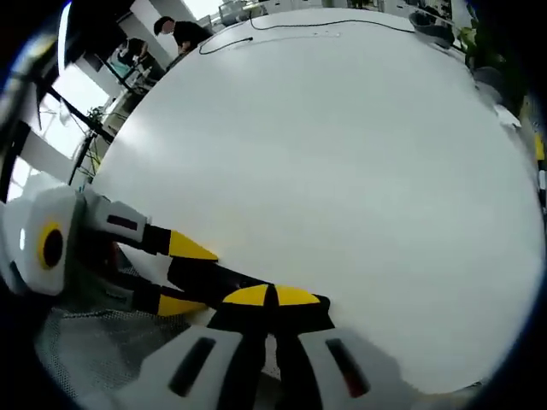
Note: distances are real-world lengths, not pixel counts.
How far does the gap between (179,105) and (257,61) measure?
7.46 inches

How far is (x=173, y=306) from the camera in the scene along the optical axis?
116mm

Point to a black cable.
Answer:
[325, 25]

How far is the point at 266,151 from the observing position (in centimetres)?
18.2

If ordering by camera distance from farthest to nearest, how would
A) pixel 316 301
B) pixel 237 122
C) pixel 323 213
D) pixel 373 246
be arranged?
pixel 237 122, pixel 323 213, pixel 373 246, pixel 316 301

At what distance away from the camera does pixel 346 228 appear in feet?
0.430

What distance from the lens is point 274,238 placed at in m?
0.147

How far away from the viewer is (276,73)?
0.779 ft

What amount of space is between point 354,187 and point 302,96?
0.451ft

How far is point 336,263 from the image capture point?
12.5 cm

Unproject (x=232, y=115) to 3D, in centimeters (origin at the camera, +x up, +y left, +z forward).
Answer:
(12.3, 5.4, 22.4)

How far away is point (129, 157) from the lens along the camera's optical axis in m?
0.322

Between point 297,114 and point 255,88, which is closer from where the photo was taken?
point 297,114

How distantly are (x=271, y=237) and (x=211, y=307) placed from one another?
8.6cm

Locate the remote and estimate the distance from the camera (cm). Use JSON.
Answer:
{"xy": [231, 278], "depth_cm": 13.7}

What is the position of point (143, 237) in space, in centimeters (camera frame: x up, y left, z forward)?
(-2.5, 10.1, 11.3)

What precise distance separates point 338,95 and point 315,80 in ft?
0.162

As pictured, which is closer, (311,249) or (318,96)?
(311,249)

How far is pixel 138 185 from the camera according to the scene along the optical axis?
0.253m
